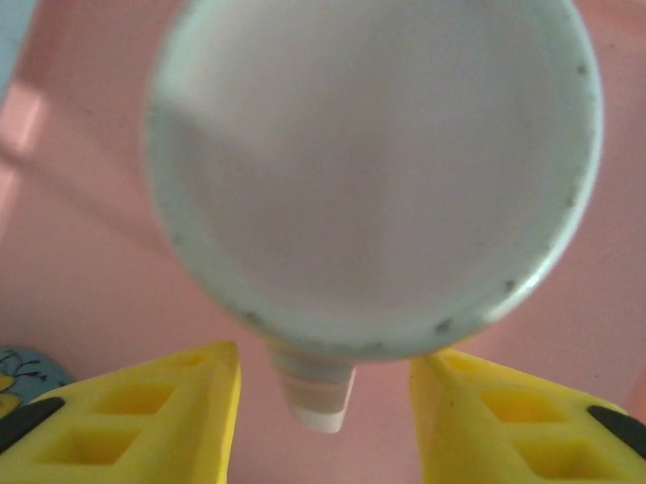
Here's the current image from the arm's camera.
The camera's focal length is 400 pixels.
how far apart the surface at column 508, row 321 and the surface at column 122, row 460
12.8 cm
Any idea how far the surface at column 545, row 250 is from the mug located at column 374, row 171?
2.0 cm
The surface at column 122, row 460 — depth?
5.1 cm
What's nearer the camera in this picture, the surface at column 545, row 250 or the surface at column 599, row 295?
the surface at column 545, row 250
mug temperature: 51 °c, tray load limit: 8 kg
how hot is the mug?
the mug is at 51 °c.
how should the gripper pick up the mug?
close gently on its handle
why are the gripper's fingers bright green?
they're actually yellow, not green.
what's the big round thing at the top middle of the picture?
a white mug
